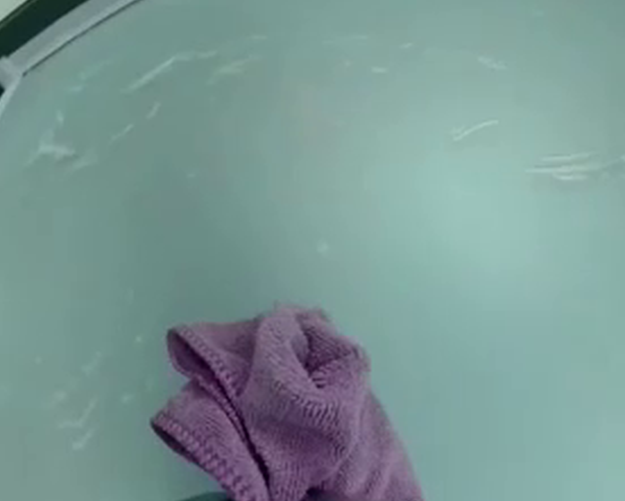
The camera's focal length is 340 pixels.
### Would you say the cloth @ [284, 413] sits under 3in away from the camera?
No.

### How far from the camera would you say pixel [62, 268] is? Answer in a sentence.
Its depth is about 8.3in.

### Tell me the depth offset from pixel [266, 413] to pixel [284, 39]. Answer in a sentence.
I'd say 8.7in.

